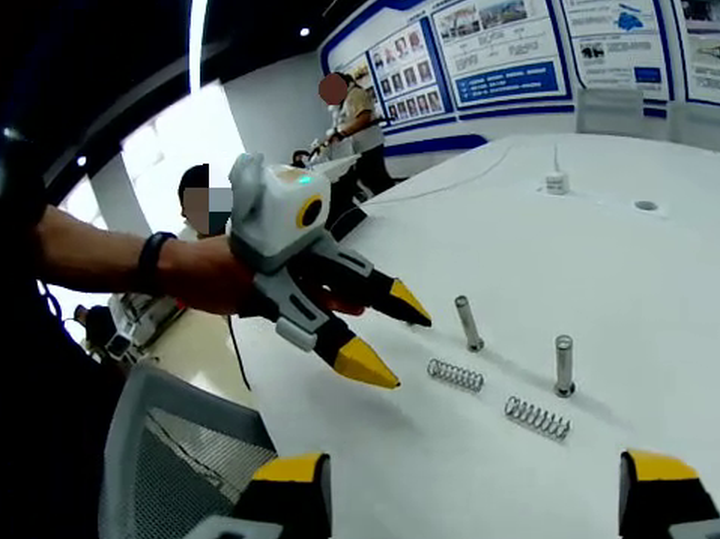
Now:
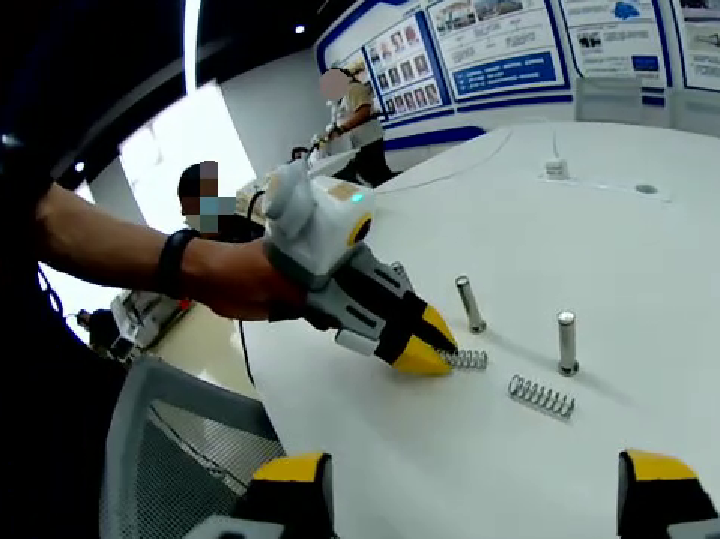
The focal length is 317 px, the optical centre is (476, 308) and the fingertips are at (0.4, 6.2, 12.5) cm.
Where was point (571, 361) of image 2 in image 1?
[568, 382]
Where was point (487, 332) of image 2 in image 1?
[485, 351]
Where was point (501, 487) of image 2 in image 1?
[497, 504]
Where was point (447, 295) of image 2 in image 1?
[445, 311]
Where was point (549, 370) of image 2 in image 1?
[545, 391]
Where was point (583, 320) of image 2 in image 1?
[581, 341]
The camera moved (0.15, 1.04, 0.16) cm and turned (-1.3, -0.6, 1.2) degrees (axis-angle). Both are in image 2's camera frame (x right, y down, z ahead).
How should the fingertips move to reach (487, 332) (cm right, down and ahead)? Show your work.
Same point in image 1: (485, 351)
Lens distortion: small
Without the rotation = (485, 351) rotated by (1.3, 0.6, -1.2) degrees = (489, 343)
Shift in y = 343 - 332 = 11 px
Pixels from centre = 343 - 308 = 35 px
Depth = (focal length * move down - pixels from centre * move ahead) / shift = (317 * 1.04 - 35 * 0.16) / 11 = (329.68 - 5.6) / 11 = 324.08 / 11 = 29.5 cm
Right of the camera = (x - centre x) * depth / focal length = (487 - 476) * 29.5 / 317 = 1.0 cm
Down from the camera = (y - centre y) * depth / focal length = (332 - 308) * 29.5 / 317 = 2.2 cm
From the fingertips = (right, down, depth) - fingertips = (1.0, 2.2, 29.5) - (0.4, 6.2, 12.5) = (0.6, -4.0, 17.0) cm
Between the fingers? no
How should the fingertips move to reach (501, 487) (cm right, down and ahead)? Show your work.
Same point in image 1: (497, 504)
Lens distortion: too large to triangulate
Depth: about 18.4 cm
Right of the camera: about 1.6 cm
Down from the camera: about 11.7 cm
From the fingertips = (right, down, depth) - fingertips = (1.6, 11.7, 18.4) - (0.4, 6.2, 12.5) = (1.2, 5.5, 5.9) cm
Between the fingers? no
